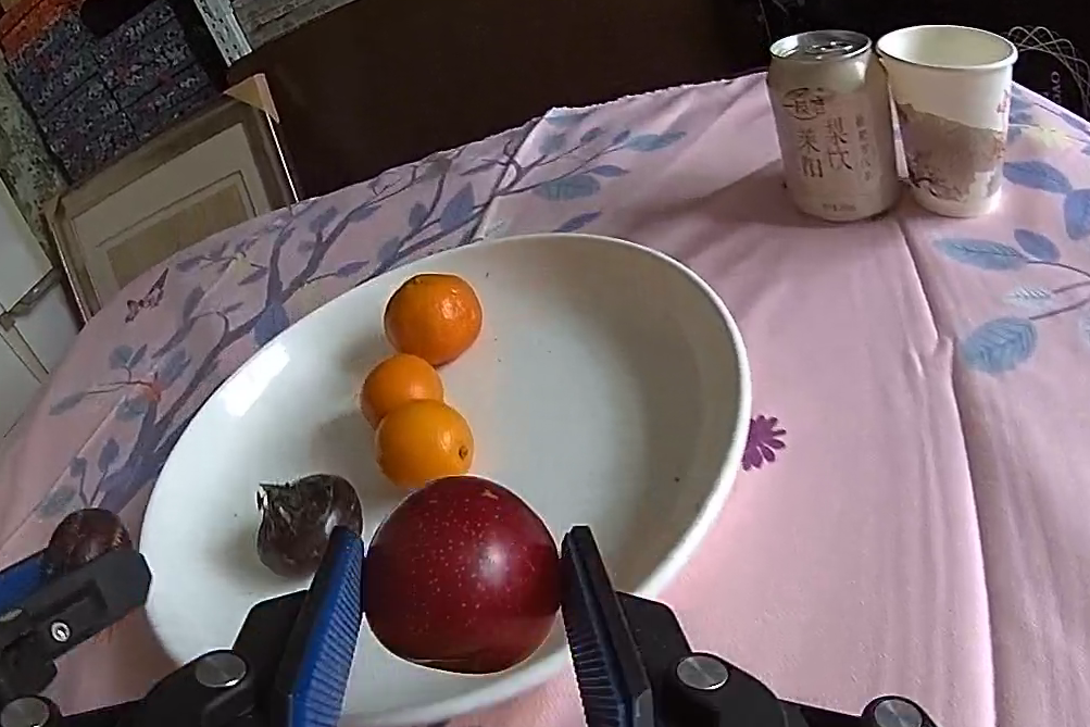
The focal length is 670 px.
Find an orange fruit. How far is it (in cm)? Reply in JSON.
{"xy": [433, 320], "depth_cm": 30.4}
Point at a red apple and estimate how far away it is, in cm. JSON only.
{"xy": [462, 569], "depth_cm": 11.2}
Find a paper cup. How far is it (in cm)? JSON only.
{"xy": [951, 74], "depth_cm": 21.3}
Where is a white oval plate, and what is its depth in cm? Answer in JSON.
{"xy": [601, 388], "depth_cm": 27.3}
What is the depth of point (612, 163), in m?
0.44
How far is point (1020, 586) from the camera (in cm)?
13.8
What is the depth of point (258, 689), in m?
0.08
